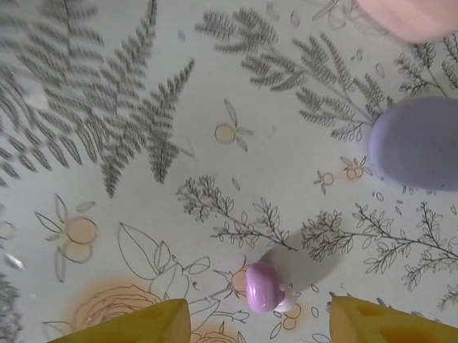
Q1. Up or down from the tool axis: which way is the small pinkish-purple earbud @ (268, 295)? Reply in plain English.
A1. In the gripper's own frame, the vertical direction toward the small pinkish-purple earbud @ (268, 295) is down.

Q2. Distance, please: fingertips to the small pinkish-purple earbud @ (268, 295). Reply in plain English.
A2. The straight-line distance between the gripper tips and the small pinkish-purple earbud @ (268, 295) is 37 mm.

